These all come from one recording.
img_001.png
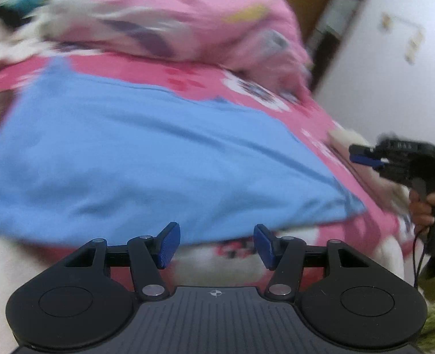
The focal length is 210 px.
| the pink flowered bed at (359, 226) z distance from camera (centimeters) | 28.0 |
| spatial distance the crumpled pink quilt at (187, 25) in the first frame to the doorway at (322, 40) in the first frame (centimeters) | 276.6 |
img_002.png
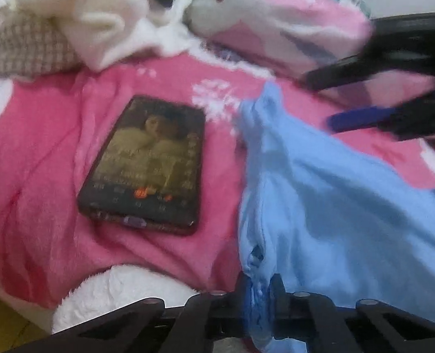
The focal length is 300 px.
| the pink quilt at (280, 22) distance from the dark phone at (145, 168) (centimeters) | 46.2 |
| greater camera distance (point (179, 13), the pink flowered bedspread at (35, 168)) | point (179, 13) |
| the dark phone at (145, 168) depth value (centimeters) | 20.0 |
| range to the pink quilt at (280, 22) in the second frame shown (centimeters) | 52.3 |
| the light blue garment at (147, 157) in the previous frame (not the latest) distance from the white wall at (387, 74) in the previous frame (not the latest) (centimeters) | 198.4 |
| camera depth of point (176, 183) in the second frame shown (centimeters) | 19.5 |
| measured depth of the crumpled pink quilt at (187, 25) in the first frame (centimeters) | 43.6 |
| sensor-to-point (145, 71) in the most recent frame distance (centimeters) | 34.3 |
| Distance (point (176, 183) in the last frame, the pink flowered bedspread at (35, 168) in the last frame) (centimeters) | 10.2 |
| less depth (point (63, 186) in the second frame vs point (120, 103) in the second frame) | point (63, 186) in the second frame |
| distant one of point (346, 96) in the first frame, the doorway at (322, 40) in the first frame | doorway at (322, 40) in the first frame |
